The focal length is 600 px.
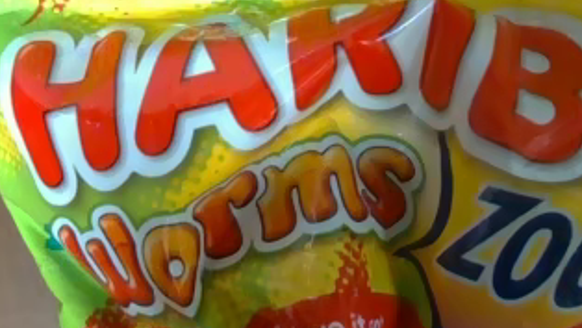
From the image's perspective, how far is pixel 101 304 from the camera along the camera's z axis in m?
0.10

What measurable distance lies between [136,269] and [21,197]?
0.02 meters

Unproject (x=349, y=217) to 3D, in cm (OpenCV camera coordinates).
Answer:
(0.9, 0.8, 8.9)

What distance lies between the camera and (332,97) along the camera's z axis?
0.09 metres

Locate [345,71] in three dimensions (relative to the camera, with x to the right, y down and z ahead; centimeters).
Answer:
(0.8, -1.4, 9.1)

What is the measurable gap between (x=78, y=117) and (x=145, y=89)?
0.01 m

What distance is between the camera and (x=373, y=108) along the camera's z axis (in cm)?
9.0

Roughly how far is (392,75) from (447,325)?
0.04 m

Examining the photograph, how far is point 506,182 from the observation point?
8.9 cm

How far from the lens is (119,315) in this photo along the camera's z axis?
0.311ft

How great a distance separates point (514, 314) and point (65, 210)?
71 mm

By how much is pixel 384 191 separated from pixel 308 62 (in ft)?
0.07

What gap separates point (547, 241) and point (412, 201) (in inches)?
0.85

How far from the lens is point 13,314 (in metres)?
0.11

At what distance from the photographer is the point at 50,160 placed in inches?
3.77

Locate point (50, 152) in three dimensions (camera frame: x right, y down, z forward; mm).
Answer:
(-37, -2, 96)

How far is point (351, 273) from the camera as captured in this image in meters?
0.09

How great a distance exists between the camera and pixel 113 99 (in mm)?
94
